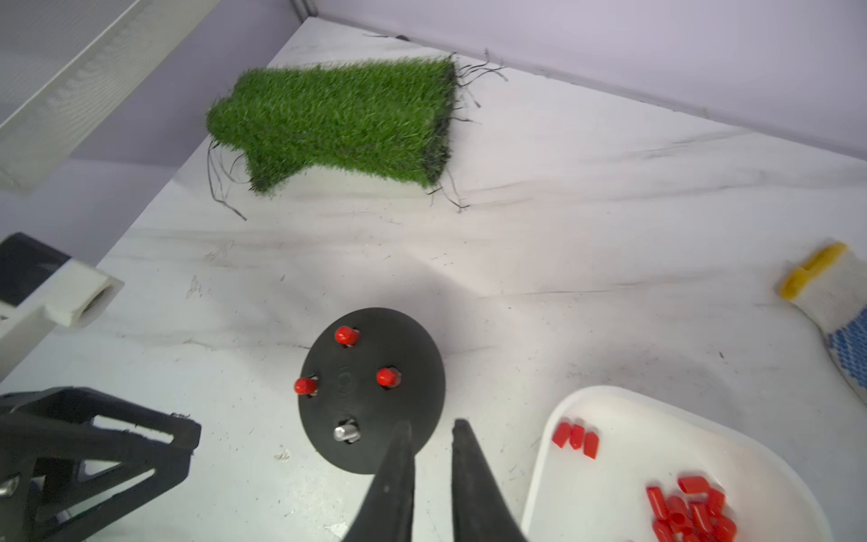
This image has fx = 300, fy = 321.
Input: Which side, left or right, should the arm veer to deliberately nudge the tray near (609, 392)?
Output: right
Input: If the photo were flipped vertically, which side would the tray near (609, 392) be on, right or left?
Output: right
